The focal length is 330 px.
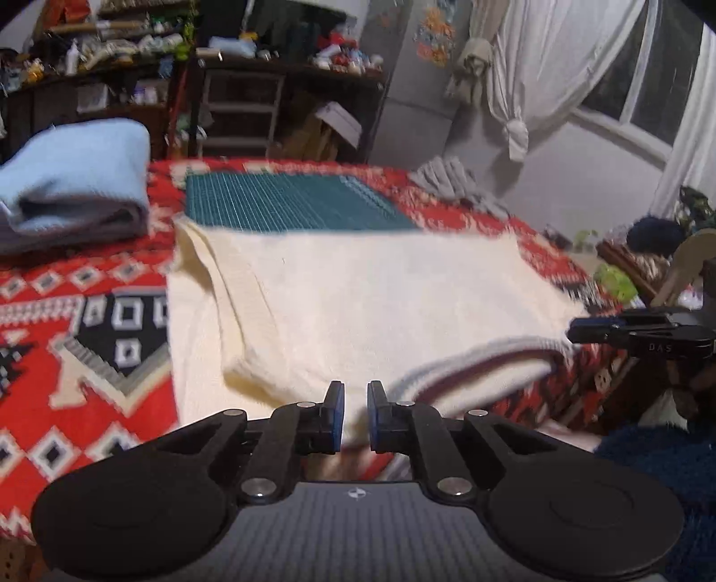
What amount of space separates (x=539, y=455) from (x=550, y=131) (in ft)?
5.817

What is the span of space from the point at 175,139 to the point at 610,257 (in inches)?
74.70

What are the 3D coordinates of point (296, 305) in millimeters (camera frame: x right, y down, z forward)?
(-44, -5, 235)

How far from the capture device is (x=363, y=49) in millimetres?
1585

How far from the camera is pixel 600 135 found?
1053 millimetres

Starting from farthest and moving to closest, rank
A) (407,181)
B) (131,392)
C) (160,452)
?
(407,181) → (131,392) → (160,452)

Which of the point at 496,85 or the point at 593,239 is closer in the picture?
the point at 593,239

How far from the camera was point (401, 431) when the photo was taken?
0.324 feet

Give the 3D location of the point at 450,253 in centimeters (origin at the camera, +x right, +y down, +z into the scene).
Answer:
(10.6, -6.8, 37.0)

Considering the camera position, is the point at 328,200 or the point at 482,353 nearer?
the point at 482,353

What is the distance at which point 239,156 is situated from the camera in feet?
5.654

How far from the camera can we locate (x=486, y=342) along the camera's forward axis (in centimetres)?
25.7

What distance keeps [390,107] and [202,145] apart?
3.475ft

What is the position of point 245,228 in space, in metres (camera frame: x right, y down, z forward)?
(-0.119, -0.089, 0.333)

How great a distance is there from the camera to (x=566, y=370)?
287 millimetres

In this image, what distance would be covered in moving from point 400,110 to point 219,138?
1022 mm

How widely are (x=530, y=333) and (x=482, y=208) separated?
1.268ft

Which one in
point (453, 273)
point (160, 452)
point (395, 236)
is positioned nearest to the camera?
point (160, 452)

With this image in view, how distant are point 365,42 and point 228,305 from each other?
7.047ft

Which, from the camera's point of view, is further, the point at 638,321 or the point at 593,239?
the point at 593,239

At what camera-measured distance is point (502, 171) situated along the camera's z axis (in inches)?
62.91

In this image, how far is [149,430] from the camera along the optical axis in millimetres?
147

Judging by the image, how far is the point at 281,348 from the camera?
0.189 metres
